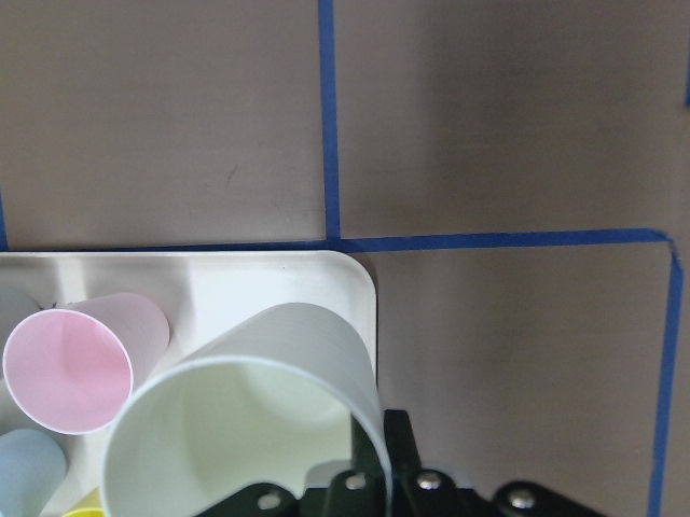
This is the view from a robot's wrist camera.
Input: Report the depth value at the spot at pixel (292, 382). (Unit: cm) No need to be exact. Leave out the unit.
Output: 21
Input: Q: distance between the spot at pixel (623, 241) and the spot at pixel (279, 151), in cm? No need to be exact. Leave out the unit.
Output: 25
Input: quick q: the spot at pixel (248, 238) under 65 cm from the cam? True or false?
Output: true
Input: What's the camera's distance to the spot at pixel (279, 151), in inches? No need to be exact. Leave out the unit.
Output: 13
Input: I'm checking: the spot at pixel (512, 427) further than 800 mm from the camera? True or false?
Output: false
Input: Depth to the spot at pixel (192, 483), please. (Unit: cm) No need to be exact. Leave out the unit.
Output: 18
